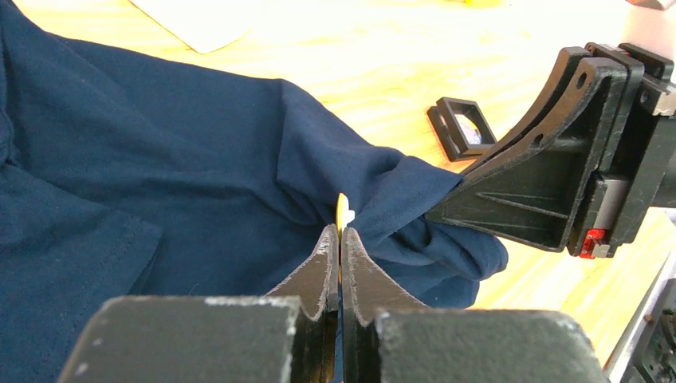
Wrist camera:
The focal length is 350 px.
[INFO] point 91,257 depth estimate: 188 millimetres
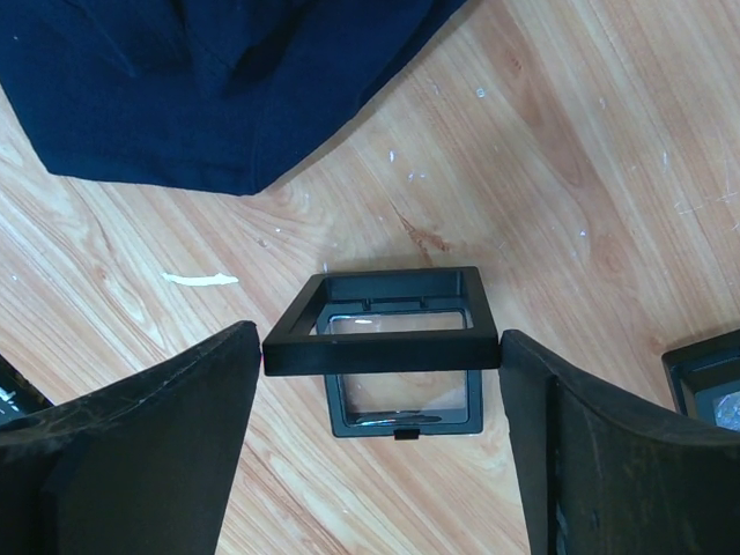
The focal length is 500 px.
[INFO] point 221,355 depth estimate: 121 millimetres
